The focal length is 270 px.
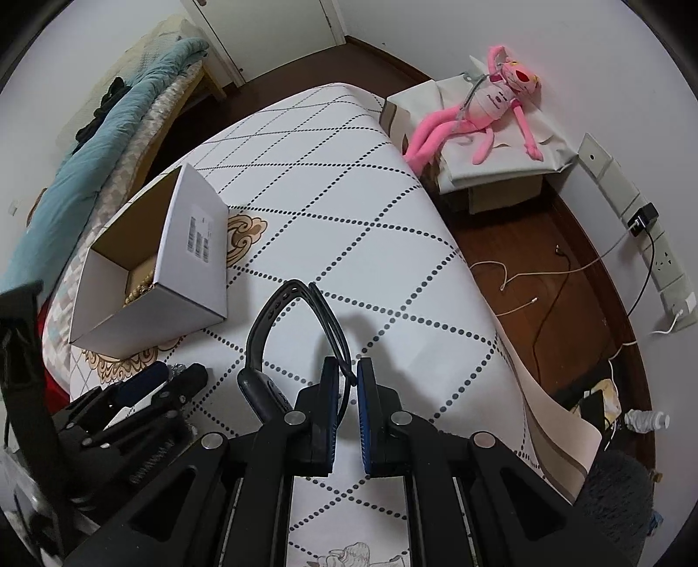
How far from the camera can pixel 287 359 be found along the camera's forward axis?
16.8 centimetres

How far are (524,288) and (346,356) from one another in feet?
1.970

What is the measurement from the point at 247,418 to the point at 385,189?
0.637 feet

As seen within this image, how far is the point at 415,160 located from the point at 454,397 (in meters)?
0.513

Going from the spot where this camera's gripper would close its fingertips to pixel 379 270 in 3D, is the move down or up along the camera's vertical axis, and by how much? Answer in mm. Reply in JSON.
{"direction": "up", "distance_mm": 53}

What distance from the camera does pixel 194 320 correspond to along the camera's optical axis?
179mm

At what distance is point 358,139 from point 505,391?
0.239 metres

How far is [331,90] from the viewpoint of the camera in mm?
284

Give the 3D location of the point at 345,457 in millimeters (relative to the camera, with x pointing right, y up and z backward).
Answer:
(-1, -94, -137)

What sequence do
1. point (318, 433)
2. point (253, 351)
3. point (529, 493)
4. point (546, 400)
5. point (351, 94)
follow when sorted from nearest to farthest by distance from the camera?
point (529, 493) < point (318, 433) < point (253, 351) < point (546, 400) < point (351, 94)

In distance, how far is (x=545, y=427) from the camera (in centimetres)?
13.7

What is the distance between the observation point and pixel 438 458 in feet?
0.187

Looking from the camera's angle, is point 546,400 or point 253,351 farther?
point 546,400

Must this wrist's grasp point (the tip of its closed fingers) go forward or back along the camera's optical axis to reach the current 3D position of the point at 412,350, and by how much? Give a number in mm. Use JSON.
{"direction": "forward", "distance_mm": 20}

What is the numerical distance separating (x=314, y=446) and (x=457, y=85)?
88.4 cm

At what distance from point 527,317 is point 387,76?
132.8 cm

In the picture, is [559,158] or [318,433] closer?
[318,433]

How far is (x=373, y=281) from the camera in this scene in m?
0.171

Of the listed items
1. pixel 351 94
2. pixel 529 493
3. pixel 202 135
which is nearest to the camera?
pixel 529 493

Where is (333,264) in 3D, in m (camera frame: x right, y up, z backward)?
(-0.010, 0.022, -0.184)

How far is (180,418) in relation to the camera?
110 mm

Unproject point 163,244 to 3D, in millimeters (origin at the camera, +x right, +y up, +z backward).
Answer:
(-115, 33, -138)

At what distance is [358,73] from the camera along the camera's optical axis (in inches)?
44.14

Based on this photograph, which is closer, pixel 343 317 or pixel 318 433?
pixel 318 433

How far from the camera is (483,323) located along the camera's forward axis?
14.3 centimetres

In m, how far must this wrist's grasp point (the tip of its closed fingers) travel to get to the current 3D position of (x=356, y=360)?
0.028

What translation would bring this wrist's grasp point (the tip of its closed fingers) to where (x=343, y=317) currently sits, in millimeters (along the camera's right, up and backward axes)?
(-3, 23, -39)
